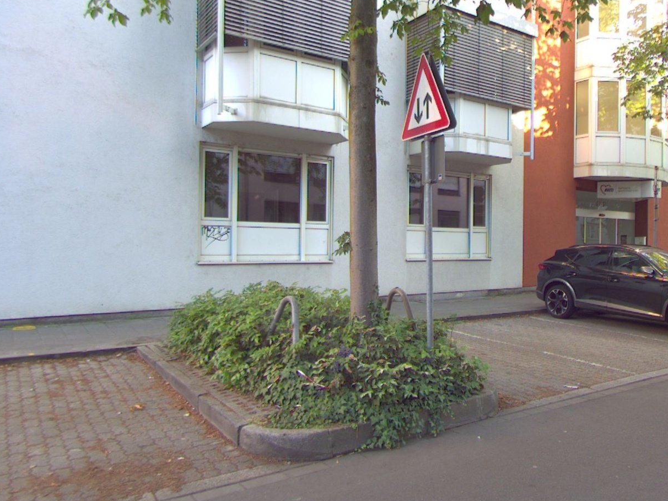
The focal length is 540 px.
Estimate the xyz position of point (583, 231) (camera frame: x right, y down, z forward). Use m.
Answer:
(9.78, -0.72, 20.22)

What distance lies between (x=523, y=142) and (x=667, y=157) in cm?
811

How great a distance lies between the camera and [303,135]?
432 inches

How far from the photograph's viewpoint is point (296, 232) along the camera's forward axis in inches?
441

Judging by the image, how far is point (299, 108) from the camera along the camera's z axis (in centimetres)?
978

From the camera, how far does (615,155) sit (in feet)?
50.2

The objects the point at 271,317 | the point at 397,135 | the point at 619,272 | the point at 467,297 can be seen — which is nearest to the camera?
the point at 397,135

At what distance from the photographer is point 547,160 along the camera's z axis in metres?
15.3

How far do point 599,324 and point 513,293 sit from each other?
13.3 ft

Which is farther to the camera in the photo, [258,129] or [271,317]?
[258,129]

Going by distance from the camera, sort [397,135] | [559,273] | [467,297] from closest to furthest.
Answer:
[397,135]
[559,273]
[467,297]

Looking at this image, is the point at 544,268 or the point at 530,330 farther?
the point at 544,268

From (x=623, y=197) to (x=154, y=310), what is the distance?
54.2 ft

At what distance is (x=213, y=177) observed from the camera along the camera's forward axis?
47.0 feet

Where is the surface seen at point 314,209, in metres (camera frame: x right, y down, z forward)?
(-0.47, -1.01, 13.97)

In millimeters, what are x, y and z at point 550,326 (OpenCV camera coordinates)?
(3846, 1297, 9296)

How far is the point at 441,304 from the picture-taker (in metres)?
11.2

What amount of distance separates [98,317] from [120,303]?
40 centimetres

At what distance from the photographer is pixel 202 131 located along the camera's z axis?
10.1 metres

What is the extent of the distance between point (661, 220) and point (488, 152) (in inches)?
418

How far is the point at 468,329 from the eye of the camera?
894 centimetres

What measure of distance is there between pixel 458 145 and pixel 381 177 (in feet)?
6.09

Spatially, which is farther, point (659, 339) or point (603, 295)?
point (603, 295)
